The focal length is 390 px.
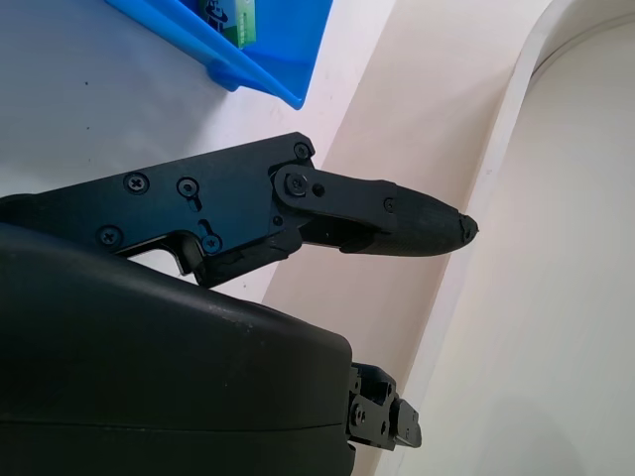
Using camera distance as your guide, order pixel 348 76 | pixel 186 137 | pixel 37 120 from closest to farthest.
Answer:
pixel 37 120 < pixel 186 137 < pixel 348 76

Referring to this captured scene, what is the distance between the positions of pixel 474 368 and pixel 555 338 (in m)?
0.13

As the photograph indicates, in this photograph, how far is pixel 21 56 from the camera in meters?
0.19

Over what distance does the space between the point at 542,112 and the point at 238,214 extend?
2.541ft

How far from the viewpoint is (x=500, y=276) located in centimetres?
64.8

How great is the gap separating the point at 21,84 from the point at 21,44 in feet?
0.06

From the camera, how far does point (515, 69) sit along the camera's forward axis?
57.6 cm

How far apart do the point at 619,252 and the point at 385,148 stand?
408 millimetres

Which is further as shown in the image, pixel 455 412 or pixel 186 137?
pixel 455 412

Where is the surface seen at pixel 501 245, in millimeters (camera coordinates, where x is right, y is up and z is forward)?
(299, -11, 661)

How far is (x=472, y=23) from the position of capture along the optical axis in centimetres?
64.8

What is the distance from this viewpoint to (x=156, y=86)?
0.858ft

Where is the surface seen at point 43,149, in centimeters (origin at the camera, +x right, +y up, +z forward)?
(-15.2, 4.8, 20.8)

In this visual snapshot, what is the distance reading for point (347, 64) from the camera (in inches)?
21.47

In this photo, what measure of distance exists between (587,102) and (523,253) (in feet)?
0.98

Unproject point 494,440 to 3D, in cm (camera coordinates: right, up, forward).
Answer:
(25.4, -30.4, 58.2)

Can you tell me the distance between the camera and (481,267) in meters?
0.66

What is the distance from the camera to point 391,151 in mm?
628

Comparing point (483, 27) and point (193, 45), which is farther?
point (483, 27)

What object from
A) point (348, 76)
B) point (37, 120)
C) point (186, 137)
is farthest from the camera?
point (348, 76)

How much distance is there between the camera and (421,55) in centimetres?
65.2

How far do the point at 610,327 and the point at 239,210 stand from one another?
69.6 centimetres
